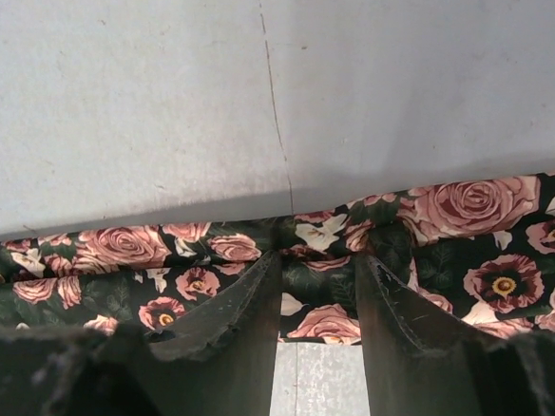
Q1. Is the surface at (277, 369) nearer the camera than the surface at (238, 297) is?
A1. nope

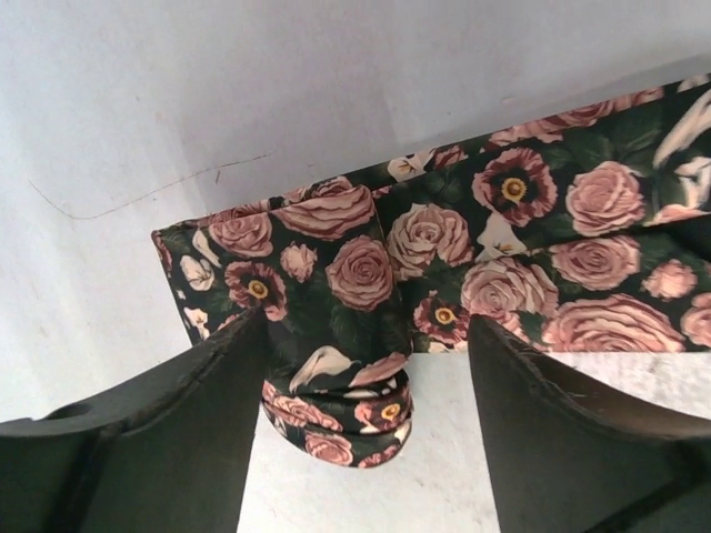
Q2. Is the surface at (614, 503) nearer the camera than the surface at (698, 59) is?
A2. yep

